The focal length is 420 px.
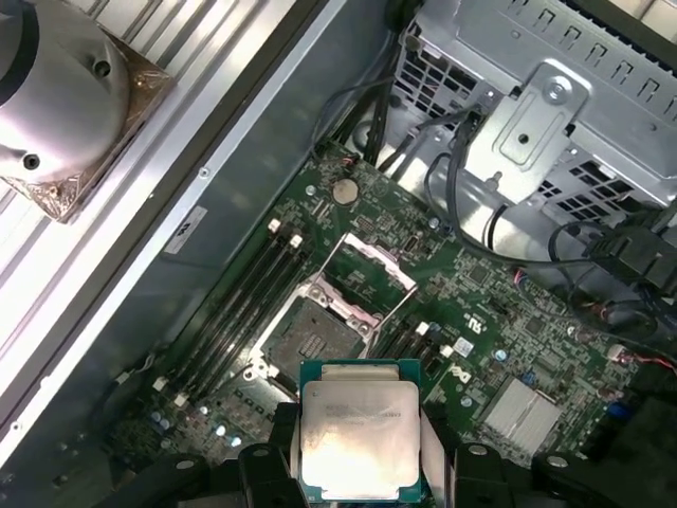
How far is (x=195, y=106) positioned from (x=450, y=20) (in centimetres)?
22.2

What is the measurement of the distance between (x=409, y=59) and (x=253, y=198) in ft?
0.473

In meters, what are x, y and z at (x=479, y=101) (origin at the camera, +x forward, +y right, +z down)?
(0.278, 0.096, -0.105)

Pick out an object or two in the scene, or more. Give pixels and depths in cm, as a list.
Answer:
- cpu [360, 438]: 15.2 cm

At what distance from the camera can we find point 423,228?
332 mm

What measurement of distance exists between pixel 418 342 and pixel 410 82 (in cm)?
19.6

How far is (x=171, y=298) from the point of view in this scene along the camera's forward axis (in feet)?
0.905

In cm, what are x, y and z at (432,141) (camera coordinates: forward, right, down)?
(34.9, 8.0, -9.8)

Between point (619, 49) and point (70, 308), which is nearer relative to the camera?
point (70, 308)

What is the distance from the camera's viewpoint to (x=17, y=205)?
0.367 metres

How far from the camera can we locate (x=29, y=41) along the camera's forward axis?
267mm

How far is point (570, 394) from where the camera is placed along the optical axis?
321 mm

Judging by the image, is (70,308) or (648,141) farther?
(648,141)

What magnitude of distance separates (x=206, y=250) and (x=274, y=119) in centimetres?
10.1

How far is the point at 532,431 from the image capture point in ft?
1.021

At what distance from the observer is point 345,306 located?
0.321 meters

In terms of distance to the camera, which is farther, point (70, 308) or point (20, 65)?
point (20, 65)

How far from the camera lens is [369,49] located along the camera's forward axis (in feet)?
0.993
